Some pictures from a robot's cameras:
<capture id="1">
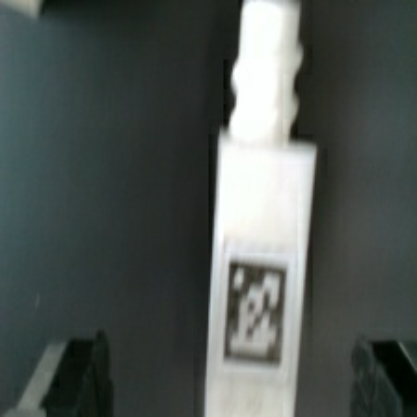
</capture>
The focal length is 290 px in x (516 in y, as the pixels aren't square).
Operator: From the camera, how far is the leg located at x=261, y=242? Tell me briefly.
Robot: Its depth is about 0.098 meters.
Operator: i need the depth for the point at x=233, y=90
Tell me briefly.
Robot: 0.122 meters from the camera.
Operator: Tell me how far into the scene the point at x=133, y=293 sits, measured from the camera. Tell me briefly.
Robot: Its depth is about 0.130 meters.
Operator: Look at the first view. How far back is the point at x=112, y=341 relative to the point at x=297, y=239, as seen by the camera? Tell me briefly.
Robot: Around 0.034 meters deeper.
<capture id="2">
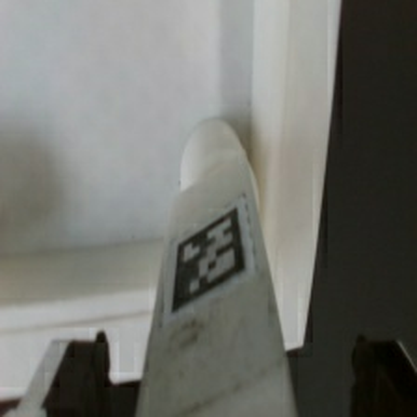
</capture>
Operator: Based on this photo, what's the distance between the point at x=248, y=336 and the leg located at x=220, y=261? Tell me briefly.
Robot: approx 0.020 meters
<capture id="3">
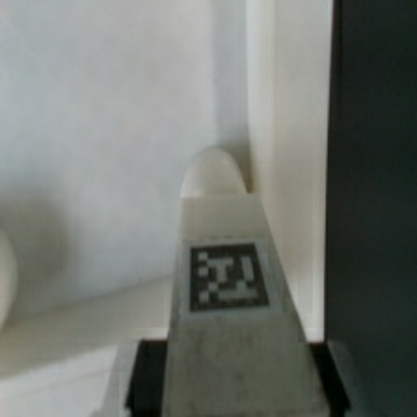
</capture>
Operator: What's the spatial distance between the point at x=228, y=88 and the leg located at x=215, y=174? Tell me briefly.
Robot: ~0.024 meters
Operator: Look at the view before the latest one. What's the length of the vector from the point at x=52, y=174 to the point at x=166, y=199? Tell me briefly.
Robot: That's roughly 0.052 meters.
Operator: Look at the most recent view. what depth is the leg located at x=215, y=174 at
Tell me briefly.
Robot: About 0.130 meters.
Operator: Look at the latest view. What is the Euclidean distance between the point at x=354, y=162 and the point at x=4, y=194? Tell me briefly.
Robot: Just about 0.171 meters.
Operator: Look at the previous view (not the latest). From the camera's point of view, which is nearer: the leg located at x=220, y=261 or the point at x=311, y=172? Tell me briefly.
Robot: The leg located at x=220, y=261 is nearer the lens.
